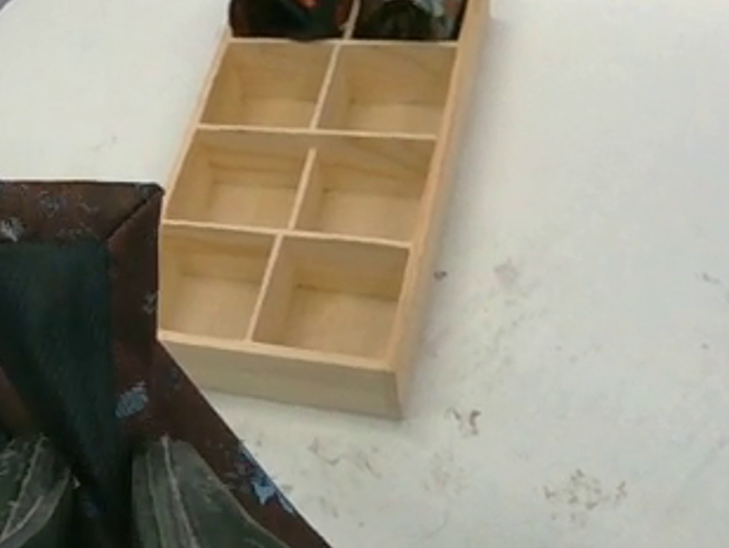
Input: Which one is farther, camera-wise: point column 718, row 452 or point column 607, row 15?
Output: Point column 607, row 15.
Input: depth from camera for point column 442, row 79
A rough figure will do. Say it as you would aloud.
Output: Sixty-six centimetres.
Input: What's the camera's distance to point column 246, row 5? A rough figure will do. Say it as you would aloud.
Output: Sixty-eight centimetres.
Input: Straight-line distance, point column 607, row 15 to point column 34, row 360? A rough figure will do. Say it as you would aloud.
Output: Sixty-six centimetres.
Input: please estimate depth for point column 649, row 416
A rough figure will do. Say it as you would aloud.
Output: Fifty-seven centimetres.
